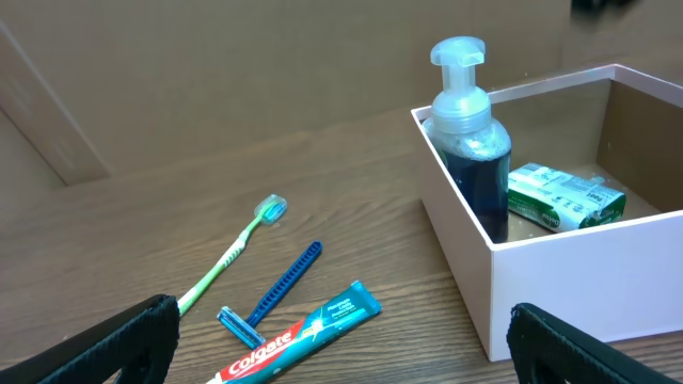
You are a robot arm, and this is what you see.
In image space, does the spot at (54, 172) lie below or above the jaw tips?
The spot at (54, 172) appears above the jaw tips in the shot.
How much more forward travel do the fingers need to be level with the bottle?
That'd be 16.9 centimetres.
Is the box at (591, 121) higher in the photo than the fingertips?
Yes.
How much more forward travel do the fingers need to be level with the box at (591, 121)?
That'd be 25.5 centimetres.
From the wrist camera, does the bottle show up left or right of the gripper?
Right, no doubt.
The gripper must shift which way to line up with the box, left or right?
I'd say right.
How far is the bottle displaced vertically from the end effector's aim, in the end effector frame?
Offset is 0.1 centimetres up.
